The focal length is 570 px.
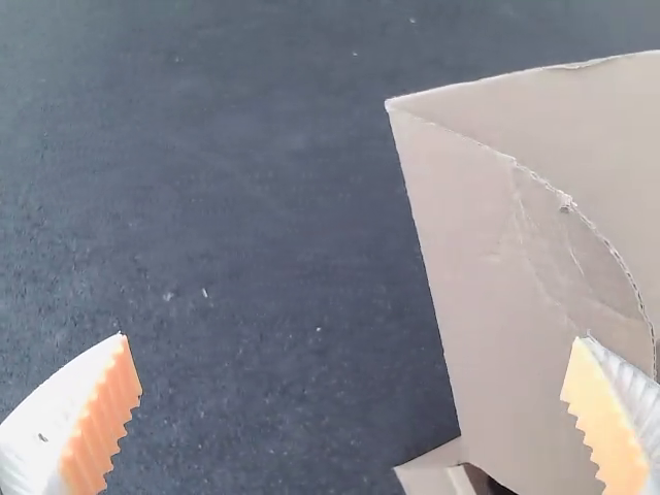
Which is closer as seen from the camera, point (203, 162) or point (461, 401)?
point (461, 401)

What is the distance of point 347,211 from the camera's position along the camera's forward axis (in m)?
0.32

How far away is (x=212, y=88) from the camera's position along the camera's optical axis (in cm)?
33.5

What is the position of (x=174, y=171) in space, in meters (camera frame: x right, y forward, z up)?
(-0.103, 0.309, 0.049)

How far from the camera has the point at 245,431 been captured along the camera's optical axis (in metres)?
0.26

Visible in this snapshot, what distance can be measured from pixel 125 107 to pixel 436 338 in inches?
9.19

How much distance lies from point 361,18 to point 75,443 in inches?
14.23

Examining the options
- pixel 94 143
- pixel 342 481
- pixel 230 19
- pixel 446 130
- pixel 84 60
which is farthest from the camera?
pixel 230 19

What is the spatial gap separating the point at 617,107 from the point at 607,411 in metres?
0.13

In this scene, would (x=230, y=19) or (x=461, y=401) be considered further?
(x=230, y=19)

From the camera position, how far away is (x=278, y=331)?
285 mm

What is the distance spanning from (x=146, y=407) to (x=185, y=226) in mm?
101

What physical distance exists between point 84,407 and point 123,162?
240mm

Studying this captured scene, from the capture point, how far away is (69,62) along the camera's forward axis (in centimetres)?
32.7

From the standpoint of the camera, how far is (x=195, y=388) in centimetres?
26.7

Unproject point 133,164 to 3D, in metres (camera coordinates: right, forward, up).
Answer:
(-0.130, 0.306, 0.055)

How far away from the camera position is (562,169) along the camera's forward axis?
0.17 metres

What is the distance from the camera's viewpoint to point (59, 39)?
0.33 m

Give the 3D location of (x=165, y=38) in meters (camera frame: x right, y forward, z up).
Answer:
(-0.131, 0.346, 0.151)

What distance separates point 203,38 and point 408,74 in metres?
0.14

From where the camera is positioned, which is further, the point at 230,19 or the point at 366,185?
the point at 230,19

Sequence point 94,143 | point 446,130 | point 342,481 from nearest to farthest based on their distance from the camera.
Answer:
point 446,130, point 342,481, point 94,143

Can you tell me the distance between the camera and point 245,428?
26.4cm
